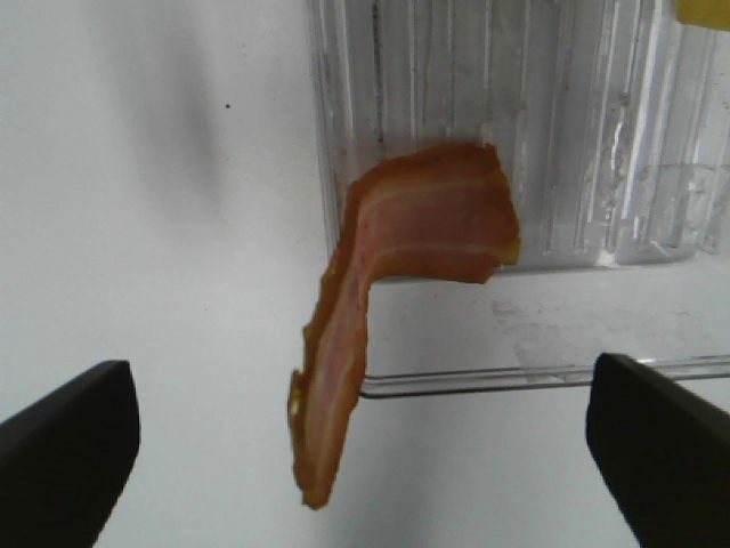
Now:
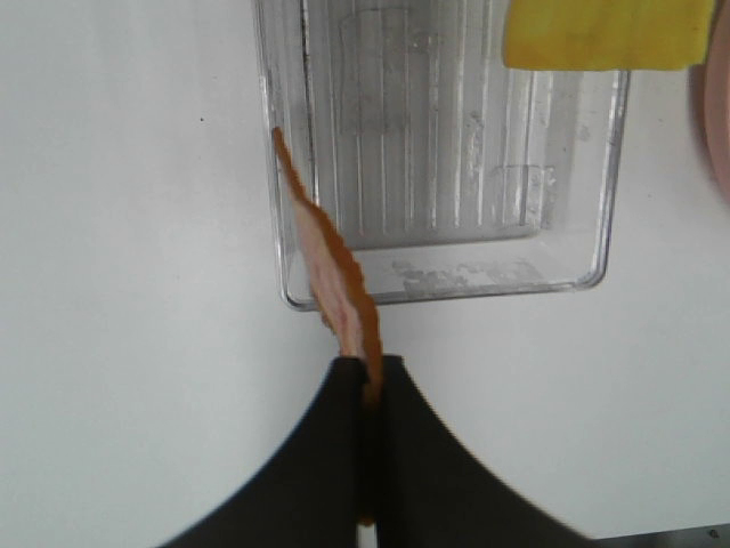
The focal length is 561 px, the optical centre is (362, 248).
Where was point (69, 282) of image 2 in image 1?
[67, 318]
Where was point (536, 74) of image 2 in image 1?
[723, 36]
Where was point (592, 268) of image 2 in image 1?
out of view
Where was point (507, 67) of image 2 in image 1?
[680, 24]
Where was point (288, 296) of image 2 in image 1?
hidden
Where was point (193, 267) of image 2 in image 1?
[223, 300]
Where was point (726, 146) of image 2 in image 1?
out of view
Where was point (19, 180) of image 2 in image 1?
out of view
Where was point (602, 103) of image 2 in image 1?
out of view
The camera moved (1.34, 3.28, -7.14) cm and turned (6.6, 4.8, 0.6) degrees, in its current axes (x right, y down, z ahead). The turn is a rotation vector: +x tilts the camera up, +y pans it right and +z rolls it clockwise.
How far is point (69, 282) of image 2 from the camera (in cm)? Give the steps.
Match in image 1: (67, 318)
Lens distortion: small
With the camera's turn undone = (67, 318) rotated by (-6.6, -4.8, -0.6) degrees = (-2, 394)
Parallax in y = 394 - 282 = 112 px
Pixels from centre = 394 - 248 = 146 px
Depth = (focal length · move down - pixels from centre · move ahead) / parallax = (561 · 3.28 - 146 · (-7.14)) / 112 = (1840.08 - (-1042.44)) / 112 = 2882.52 / 112 = 25.7 cm
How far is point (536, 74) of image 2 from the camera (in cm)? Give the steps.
Match in image 1: (723, 36)
Lens distortion: small
With the camera's turn undone = (723, 36) rotated by (-6.6, -4.8, -0.6) degrees = (647, 112)
Parallax in x = 647 - 536 = 111 px
Pixels from centre = 647 - 362 = 285 px
Depth = (focal length · move right - pixels from centre · move ahead) / parallax = (561 · 1.34 - 285 · (-7.14)) / 111 = (751.74 - (-2034.9)) / 111 = 2786.64 / 111 = 25.1 cm
